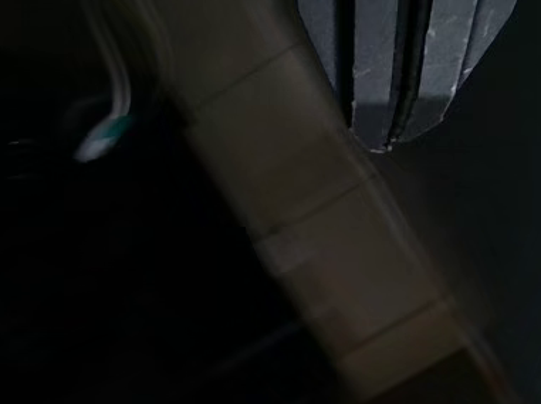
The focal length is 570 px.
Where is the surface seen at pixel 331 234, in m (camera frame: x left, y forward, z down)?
(-0.093, 0.845, 0.050)

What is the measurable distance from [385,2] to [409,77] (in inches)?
0.47

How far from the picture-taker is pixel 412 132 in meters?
0.088

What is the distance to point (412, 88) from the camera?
0.082m

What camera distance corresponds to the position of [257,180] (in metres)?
0.865

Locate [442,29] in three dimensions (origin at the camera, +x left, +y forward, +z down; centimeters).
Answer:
(-2.4, 7.6, -2.4)

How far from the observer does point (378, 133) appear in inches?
3.75

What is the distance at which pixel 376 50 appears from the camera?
3.15 inches

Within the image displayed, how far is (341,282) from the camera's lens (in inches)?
33.19

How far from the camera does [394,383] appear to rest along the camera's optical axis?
84.4cm

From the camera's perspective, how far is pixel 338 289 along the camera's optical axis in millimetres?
843

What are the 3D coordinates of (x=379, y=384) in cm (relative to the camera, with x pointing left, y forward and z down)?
(-16.8, 84.3, 28.1)

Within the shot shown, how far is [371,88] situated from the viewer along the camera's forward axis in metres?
0.084
